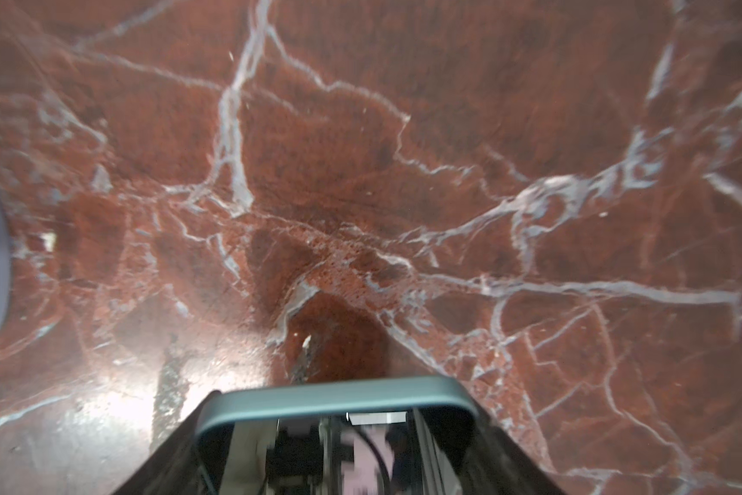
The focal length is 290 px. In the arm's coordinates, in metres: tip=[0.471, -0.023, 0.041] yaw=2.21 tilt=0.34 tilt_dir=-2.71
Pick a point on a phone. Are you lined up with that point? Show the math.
Phone: at (432, 433)
Where the gripper would land: (326, 357)
Error right in the picture ≈ 0.029 m
Error up in the picture ≈ -0.001 m
Picture right, in the arm's axes = (cos(yaw), sin(yaw)) = (cos(2.21), sin(2.21)) = (-0.597, 0.803)
Picture up, in the arm's axes = (-sin(yaw), cos(yaw)) = (-0.803, -0.597)
Move = error right * picture right + error up * picture up = 0.029 * (-0.597, 0.803) + (-0.001) * (-0.803, -0.597) = (-0.017, 0.024) m
Goal = tip + move = (0.471, -0.023) + (-0.017, 0.024) = (0.454, 0.001) m
Distance to move = sqrt((-0.017)^2 + 0.024^2) = 0.029 m
Lined up (within 0.02 m)? 0.029 >= 0.02, so no
